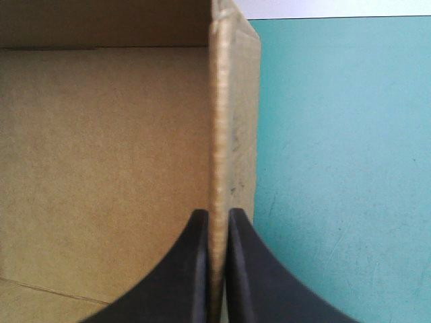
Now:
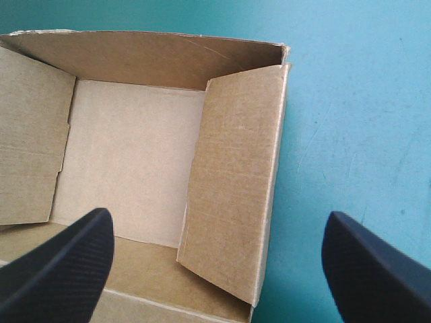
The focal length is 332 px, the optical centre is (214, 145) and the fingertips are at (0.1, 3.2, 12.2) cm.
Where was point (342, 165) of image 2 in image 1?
[365, 273]
